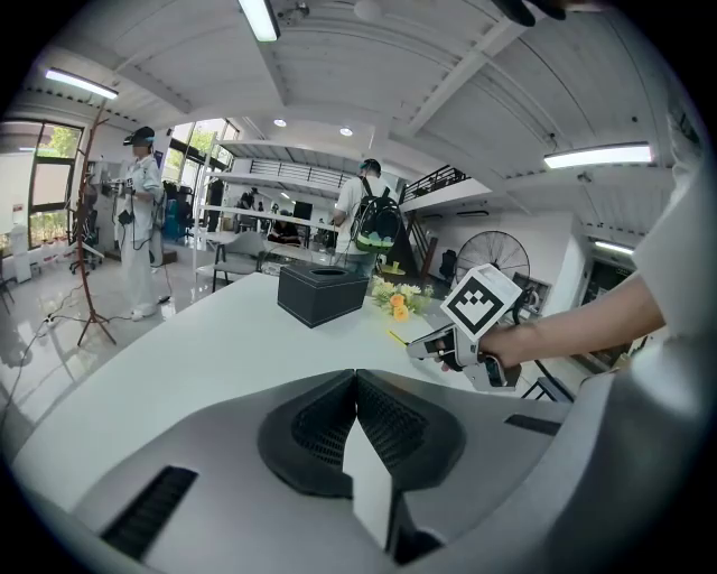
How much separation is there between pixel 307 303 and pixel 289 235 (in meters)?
3.124

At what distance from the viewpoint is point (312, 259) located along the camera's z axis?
1.813m

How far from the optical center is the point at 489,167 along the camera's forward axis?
210.7cm

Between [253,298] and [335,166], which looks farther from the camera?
[335,166]

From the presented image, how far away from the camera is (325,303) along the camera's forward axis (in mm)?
338

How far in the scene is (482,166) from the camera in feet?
6.900

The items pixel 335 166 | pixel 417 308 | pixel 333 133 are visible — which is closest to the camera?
pixel 417 308

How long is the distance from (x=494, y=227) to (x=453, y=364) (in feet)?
16.248

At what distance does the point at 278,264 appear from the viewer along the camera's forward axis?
176.4 centimetres

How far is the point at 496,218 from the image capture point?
337.7 centimetres

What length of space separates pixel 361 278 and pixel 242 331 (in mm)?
295

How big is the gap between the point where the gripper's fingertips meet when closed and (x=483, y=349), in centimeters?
16.4

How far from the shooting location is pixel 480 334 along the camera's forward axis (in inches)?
6.35

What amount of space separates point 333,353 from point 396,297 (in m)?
0.245

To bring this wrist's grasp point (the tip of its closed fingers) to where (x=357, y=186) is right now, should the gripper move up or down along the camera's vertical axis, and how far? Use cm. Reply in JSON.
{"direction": "up", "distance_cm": 89.6}

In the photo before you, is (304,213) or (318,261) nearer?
(318,261)

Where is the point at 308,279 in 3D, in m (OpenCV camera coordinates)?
(-0.092, -0.018, 0.317)

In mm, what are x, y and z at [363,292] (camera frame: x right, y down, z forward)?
(19, 8, 464)

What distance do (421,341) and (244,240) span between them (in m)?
2.052

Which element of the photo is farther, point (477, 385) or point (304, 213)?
point (304, 213)

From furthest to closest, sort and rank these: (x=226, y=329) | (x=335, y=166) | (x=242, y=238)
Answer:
1. (x=335, y=166)
2. (x=242, y=238)
3. (x=226, y=329)

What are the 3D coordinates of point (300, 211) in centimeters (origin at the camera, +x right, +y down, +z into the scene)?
(-126.3, -176.9, 353.1)

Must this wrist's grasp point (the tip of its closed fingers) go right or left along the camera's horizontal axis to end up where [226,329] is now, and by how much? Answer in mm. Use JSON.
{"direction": "left", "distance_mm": 235}

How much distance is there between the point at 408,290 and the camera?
50.5cm

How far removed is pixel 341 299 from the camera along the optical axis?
38.3 centimetres

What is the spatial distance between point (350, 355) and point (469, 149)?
335.5 cm

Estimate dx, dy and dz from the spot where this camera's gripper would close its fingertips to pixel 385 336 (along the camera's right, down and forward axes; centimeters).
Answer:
(5.9, 5.5, 26.3)
